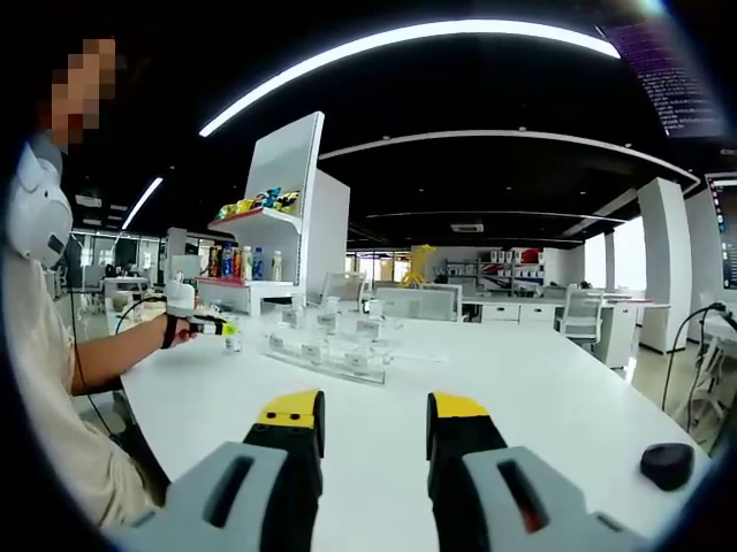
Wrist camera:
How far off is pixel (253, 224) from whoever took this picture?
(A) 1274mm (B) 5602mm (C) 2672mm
A
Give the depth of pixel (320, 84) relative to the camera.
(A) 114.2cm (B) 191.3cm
B
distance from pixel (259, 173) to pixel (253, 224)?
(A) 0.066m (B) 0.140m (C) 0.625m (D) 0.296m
C
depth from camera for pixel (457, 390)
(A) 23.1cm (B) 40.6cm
B
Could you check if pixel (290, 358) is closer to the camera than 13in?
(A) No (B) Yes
A
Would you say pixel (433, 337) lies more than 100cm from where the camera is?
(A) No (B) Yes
A
